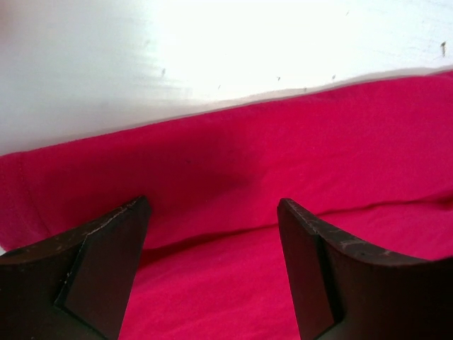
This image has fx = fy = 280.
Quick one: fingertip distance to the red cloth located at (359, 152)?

around 0.105m

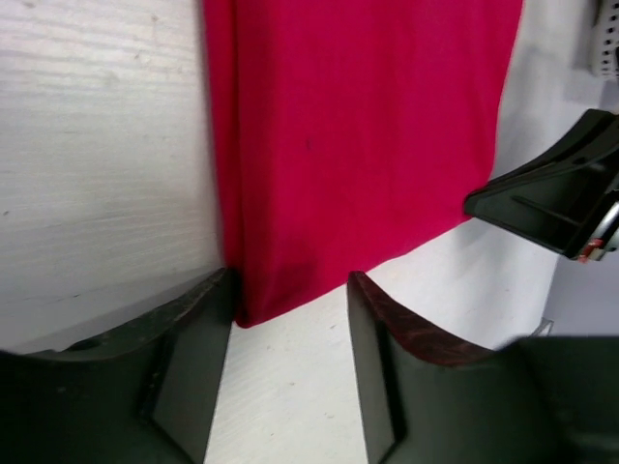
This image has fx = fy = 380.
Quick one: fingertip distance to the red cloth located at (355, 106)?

around 0.081m

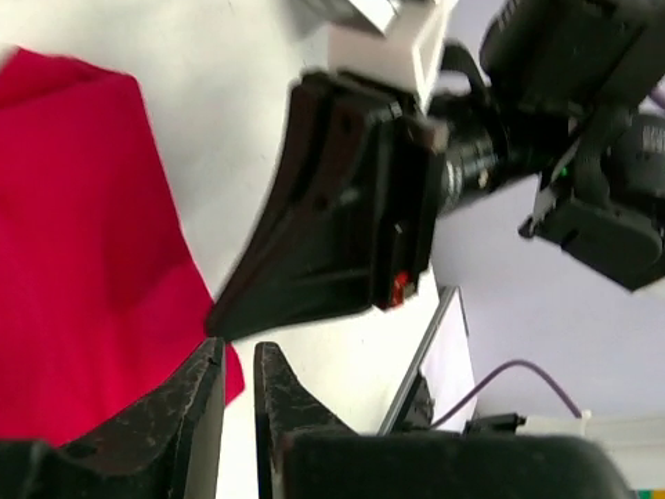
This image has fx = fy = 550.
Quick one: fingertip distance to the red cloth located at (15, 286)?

around 0.133m

